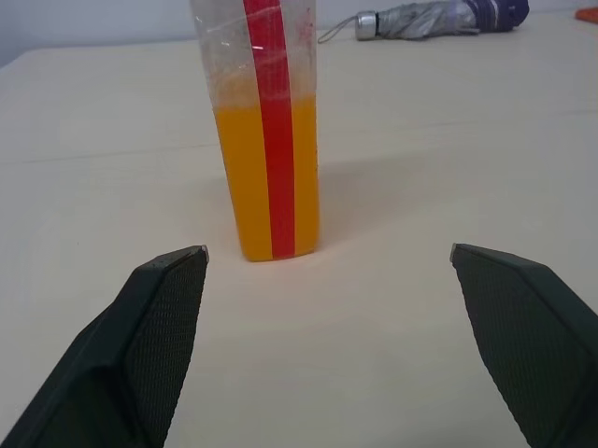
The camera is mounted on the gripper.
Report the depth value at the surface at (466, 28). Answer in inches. 20.2 inches from the camera.
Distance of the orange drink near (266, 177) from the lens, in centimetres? Estimated at 16.5 centimetres.
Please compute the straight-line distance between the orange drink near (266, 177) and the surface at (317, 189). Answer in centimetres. I get 2.6 centimetres.
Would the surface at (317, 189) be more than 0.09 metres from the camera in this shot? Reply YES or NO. YES
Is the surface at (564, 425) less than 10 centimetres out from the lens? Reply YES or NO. YES
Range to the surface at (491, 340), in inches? That's 3.3 inches.
